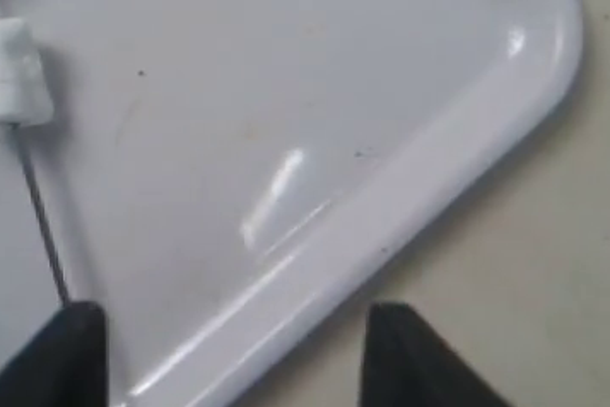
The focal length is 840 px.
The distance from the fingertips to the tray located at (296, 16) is 12.9 cm.
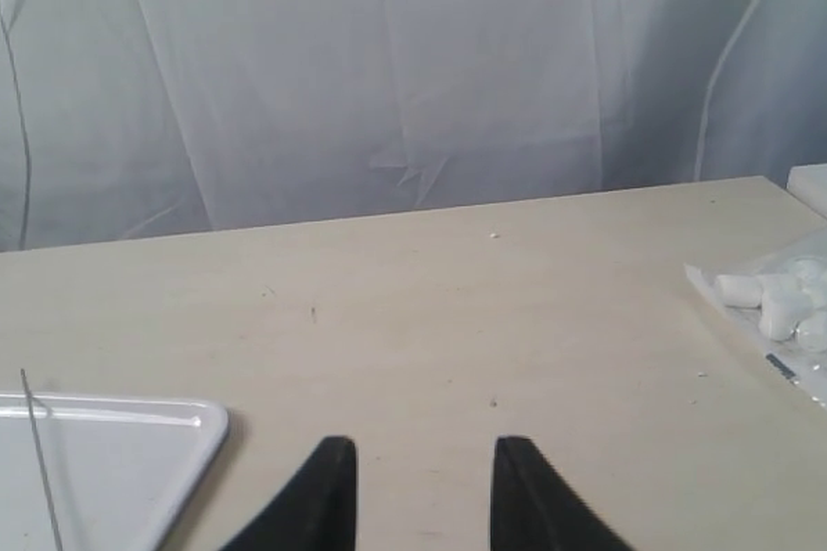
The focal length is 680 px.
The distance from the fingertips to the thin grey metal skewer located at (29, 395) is 43.7 cm.
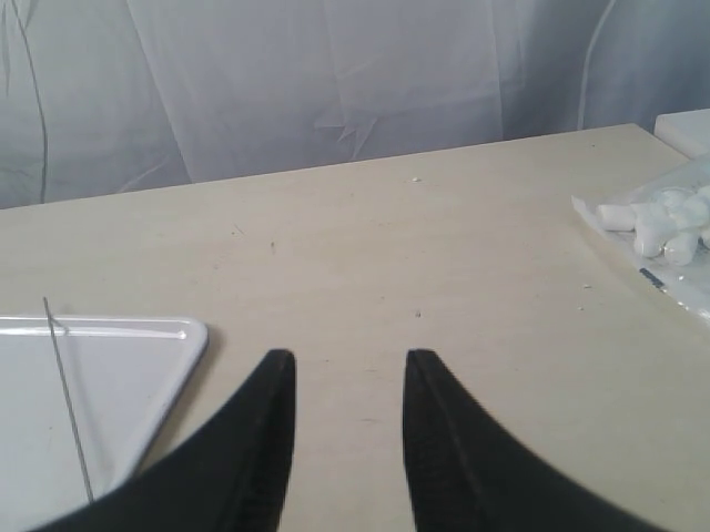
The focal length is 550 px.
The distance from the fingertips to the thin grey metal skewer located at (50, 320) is 43.3 cm.
